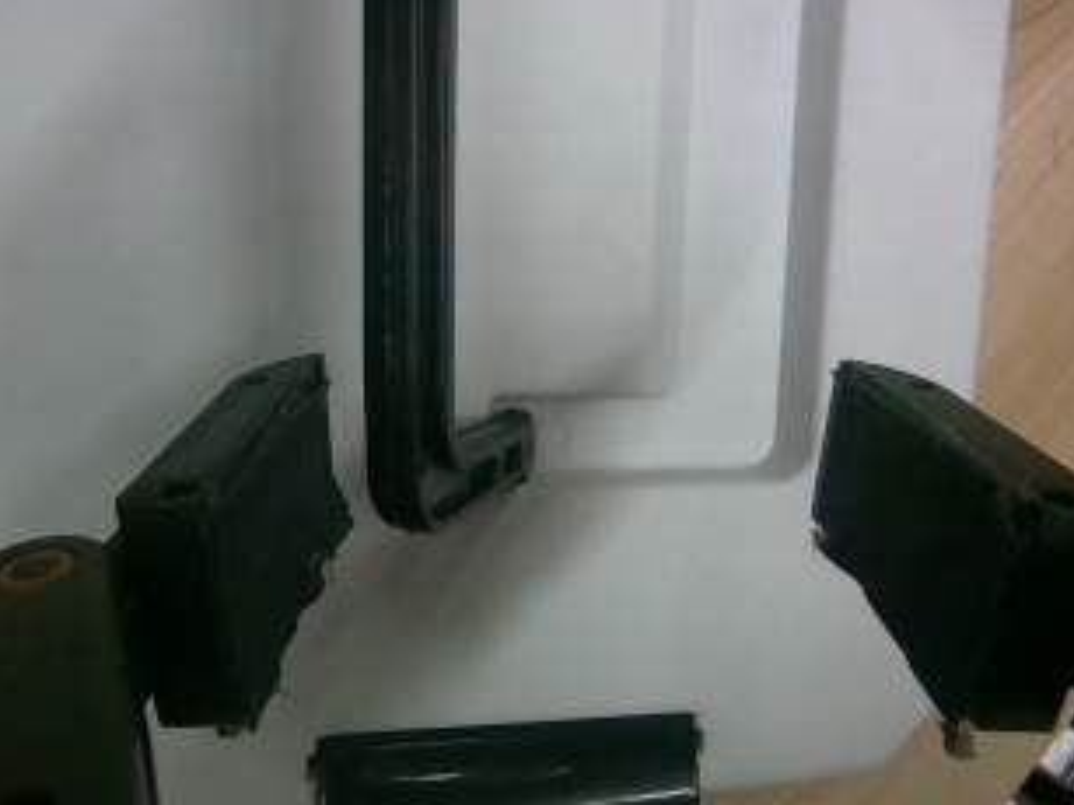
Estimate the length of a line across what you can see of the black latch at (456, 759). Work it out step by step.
Real span ≈ 6.9 cm
Opposite edges: (313, 759), (697, 759)
Span in pixels = 697 − 313 = 384 px
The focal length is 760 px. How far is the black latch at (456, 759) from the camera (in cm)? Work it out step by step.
Distance = focal length × real span / span in pixels = 760 × 6.9 / 384 = 13.7 cm
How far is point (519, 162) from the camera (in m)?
0.129
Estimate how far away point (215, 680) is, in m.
0.070
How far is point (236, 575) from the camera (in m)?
0.070
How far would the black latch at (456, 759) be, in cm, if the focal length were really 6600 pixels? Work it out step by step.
Distance = focal length × real span / span in pixels = 6600 × 6.9 / 384 = 118.6 cm
